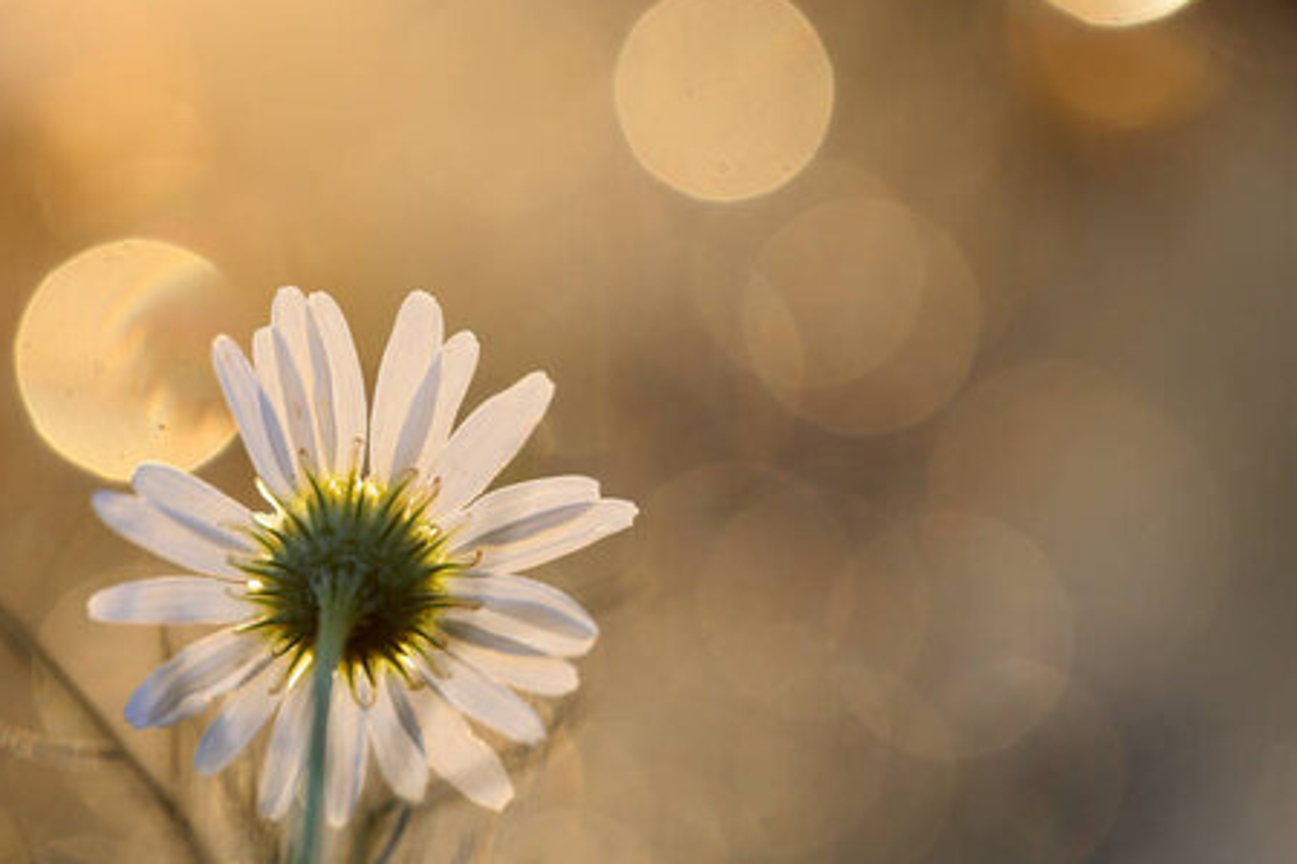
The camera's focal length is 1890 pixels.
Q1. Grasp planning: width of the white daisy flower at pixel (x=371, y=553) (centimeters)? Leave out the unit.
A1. 3.0

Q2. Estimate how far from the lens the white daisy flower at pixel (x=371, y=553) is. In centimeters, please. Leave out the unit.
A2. 10.8

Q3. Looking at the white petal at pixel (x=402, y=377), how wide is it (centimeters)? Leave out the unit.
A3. 0.3

